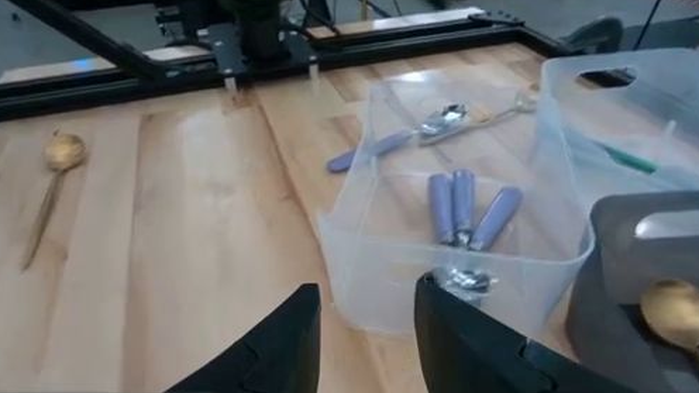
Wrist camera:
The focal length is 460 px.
Q: Going 900 millimetres along the direction the fingers point: short of the loose lavender-handled spoon at pixel <398, 137> still?
(A) Yes
(B) No
A: (B)
Q: What's the sideways correction so the jaws line up with the loose lavender-handled spoon at pixel <398, 137>?
(A) 56 millimetres to the right
(B) 56 millimetres to the left
A: (A)
